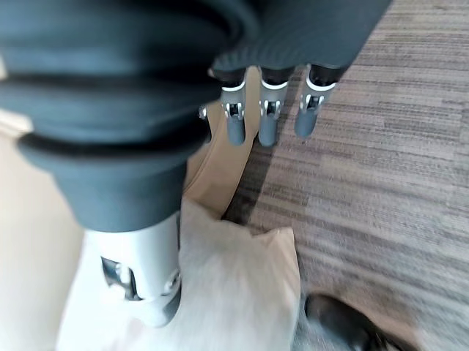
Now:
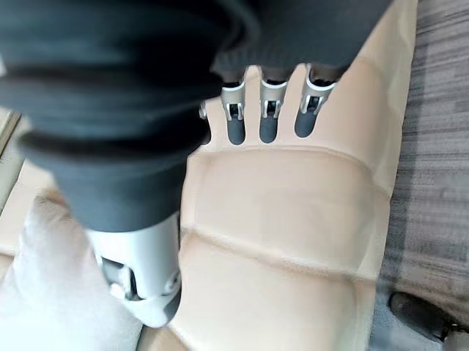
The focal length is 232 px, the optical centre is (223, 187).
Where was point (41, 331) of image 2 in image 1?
out of view
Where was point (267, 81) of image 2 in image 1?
on the gripper
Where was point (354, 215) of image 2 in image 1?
hidden
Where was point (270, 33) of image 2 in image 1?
on the gripper
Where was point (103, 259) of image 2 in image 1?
on the gripper
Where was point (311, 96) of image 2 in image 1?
on the gripper
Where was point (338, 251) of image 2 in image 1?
hidden
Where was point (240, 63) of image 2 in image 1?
on the gripper
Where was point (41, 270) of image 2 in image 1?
out of view
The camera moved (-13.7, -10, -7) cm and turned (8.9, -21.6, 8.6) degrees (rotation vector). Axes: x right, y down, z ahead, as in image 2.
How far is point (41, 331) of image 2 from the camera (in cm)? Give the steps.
Same point in image 1: out of view, so can't triangulate
Estimated depth ≈ 45.4 cm
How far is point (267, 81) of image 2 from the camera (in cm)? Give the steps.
Same point in image 1: it moves with the camera, so can't triangulate
Estimated depth ≈ 13.2 cm
